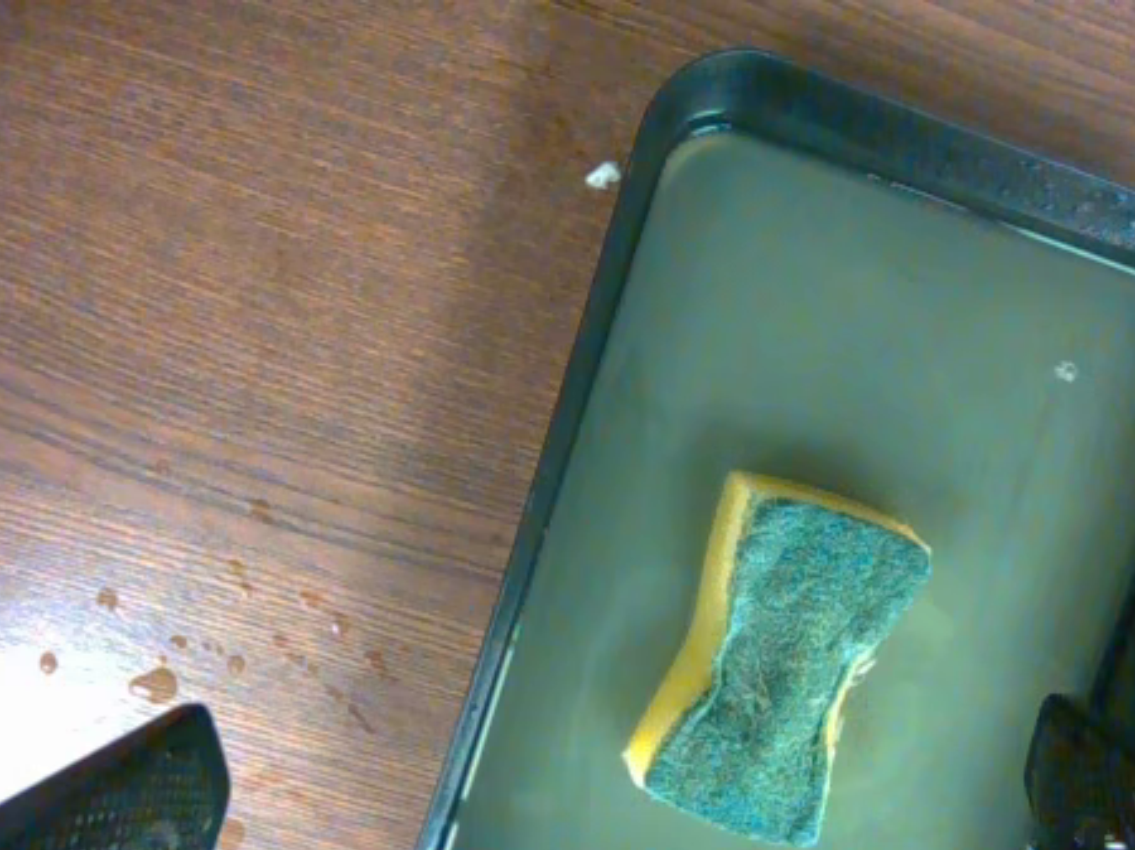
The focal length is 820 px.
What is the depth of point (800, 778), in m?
0.22
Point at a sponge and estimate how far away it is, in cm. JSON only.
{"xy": [818, 566], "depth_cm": 21.6}
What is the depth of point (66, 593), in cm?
23.8
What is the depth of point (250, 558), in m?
0.24
